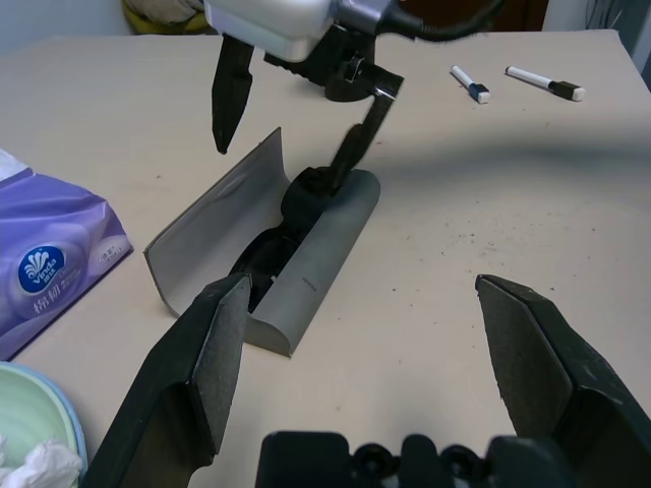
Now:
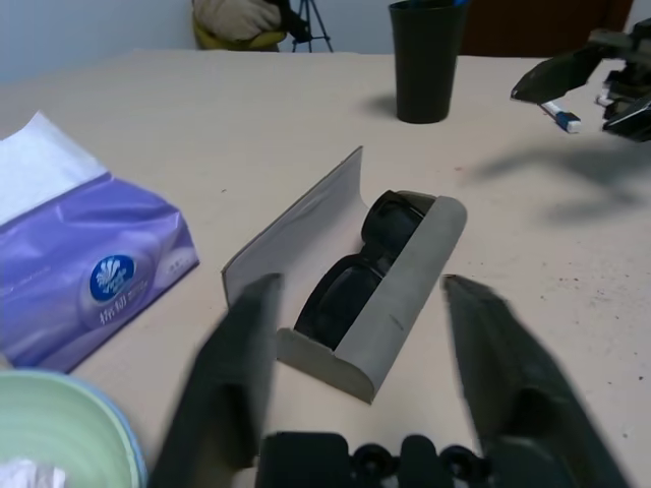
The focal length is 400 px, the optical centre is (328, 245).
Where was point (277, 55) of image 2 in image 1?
[208, 38]
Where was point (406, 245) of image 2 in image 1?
[320, 216]
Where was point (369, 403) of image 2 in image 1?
[289, 356]
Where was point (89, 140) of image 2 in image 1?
[13, 137]
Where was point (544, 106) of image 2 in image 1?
[459, 77]
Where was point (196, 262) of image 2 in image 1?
[130, 249]
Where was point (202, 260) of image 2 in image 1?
[135, 247]
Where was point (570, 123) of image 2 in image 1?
[480, 94]
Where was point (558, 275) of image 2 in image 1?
[458, 232]
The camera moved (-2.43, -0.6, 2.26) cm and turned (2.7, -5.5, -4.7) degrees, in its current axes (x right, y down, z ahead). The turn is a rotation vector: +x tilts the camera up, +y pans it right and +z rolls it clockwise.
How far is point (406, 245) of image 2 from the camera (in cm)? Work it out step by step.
In image 1: (320, 216)
Lens distortion: small
Corrected for the turn = (320, 216) rotated by (-2.7, 5.5, 4.7) degrees = (360, 236)
Parallax in x = 360 - 406 = -46 px
Pixels from centre = 360 - 328 = 32 px
Depth = (focal length × move right - pixels from centre × move ahead) / parallax = (400 × (-2.43) - 32 × 2.26) / (-46) = (-972 - 72.32) / (-46) = -1044.32 / (-46) = 22.7 cm
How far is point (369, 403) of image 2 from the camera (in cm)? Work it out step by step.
In image 1: (289, 356)
Lens distortion: small
Corrected for the turn = (289, 356) rotated by (-2.7, 5.5, 4.7) degrees = (317, 374)
Parallax in x = 317 - 369 = -52 px
Pixels from centre = 317 - 328 = -11 px
Depth = (focal length × move right - pixels from centre × move ahead) / parallax = (400 × (-2.43) - (-11) × 2.26) / (-52) = (-972 - (-24.86)) / (-52) = -947.14 / (-52) = 18.2 cm
